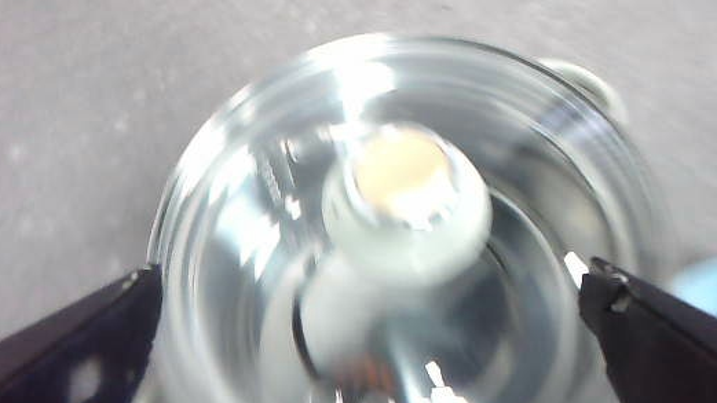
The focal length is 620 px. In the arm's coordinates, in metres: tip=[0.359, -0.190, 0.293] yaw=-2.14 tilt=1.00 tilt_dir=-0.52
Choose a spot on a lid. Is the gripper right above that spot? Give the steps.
Lid: at (242, 238)
Spot straight below the gripper: below the picture
Offset right in the picture ~ -0.085 m
Offset up in the picture ~ 0.105 m
Picture right, in the arm's axes = (cos(yaw), sin(yaw)) = (cos(-2.14), sin(-2.14)) = (-0.539, -0.842)
Picture up, in the arm's axes = (-sin(yaw), cos(yaw)) = (0.842, -0.539)
Move = offset right * picture right + offset up * picture up = -0.085 * (-0.539, -0.842) + 0.105 * (0.842, -0.539) = (0.134, 0.015) m
Target = tip + move = (0.359, -0.190) + (0.134, 0.015) = (0.493, -0.175) m
Distance to move = sqrt(0.134**2 + 0.015**2) = 0.135 m
Lined up (within 0.02 m)? 0.135 >= 0.02, so no
